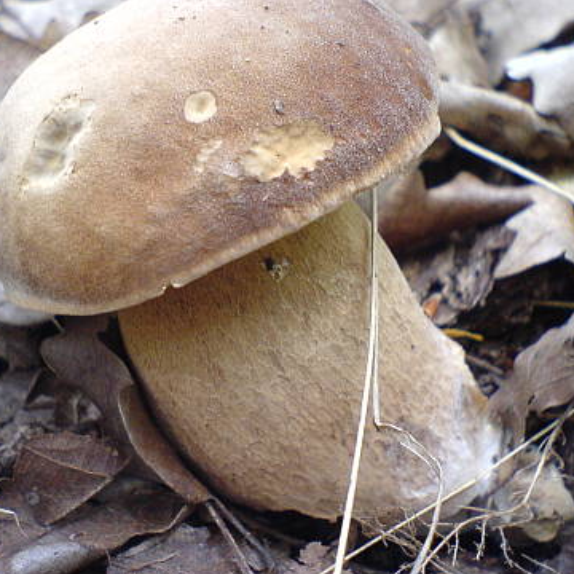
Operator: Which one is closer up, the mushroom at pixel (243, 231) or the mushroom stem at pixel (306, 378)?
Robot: The mushroom is nearer the lens.
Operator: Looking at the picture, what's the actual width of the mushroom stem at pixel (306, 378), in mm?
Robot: About 60 millimetres.
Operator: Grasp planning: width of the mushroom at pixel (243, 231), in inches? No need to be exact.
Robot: About 3 inches.
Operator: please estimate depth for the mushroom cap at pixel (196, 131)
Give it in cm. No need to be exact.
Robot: That's 18 centimetres.
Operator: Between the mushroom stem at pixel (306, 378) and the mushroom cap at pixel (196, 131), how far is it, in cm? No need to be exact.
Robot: Roughly 6 centimetres.
